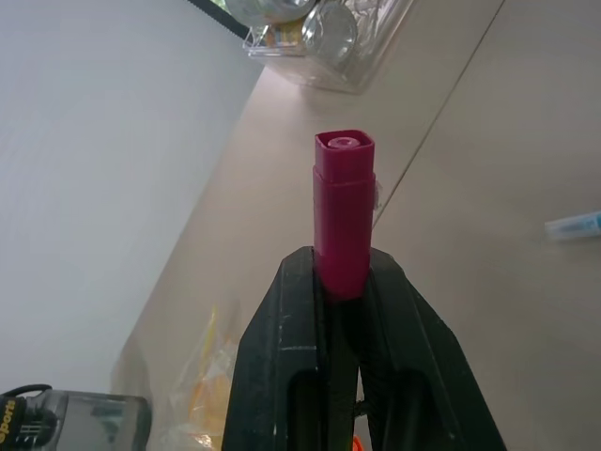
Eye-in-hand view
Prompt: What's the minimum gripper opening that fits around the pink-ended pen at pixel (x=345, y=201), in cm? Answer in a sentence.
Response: The width across the pink-ended pen at pixel (x=345, y=201) works out to 1.1cm.

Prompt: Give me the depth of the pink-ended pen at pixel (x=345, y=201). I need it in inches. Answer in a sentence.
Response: Measured from the camera, the pink-ended pen at pixel (x=345, y=201) is 2.6in away.

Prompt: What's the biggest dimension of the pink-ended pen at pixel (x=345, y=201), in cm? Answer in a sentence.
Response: A ruler laid along the pink-ended pen at pixel (x=345, y=201) would read about 3.3cm.

